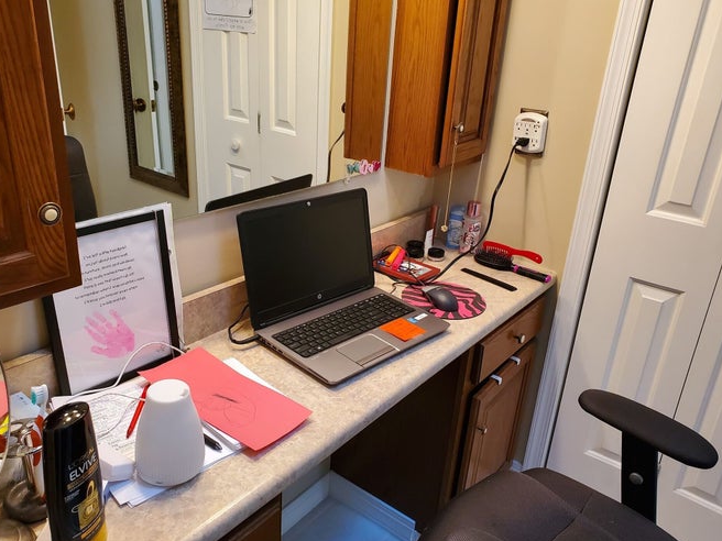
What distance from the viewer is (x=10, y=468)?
841mm

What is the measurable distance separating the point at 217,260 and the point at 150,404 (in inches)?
21.5

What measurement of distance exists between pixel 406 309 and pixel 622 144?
2.50 ft

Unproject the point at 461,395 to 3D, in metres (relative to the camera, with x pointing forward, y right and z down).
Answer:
(1.50, 0.27, 0.33)

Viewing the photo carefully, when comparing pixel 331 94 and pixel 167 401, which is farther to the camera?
pixel 331 94

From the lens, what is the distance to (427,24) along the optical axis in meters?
1.49

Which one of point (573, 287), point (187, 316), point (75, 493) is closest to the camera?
point (75, 493)

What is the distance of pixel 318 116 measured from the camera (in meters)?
1.48

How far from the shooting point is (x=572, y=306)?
175cm

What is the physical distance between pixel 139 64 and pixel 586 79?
46.3 inches

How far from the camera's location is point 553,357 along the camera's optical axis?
6.01ft

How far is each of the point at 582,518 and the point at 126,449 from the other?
92 centimetres

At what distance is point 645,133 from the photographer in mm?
1521

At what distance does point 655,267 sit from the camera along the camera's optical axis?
1592mm

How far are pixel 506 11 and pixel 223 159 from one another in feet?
3.18

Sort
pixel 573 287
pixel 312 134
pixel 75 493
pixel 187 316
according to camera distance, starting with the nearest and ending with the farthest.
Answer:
pixel 75 493, pixel 187 316, pixel 312 134, pixel 573 287

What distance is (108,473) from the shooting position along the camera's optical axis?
844 millimetres

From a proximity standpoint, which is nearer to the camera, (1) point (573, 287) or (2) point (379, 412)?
(2) point (379, 412)

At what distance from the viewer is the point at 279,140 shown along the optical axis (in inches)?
54.3

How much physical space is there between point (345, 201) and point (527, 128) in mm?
626

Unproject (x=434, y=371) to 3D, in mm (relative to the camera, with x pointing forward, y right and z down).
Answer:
(1244, 162, 222)

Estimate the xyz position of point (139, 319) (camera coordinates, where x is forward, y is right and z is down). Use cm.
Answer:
(113, -44, 10)
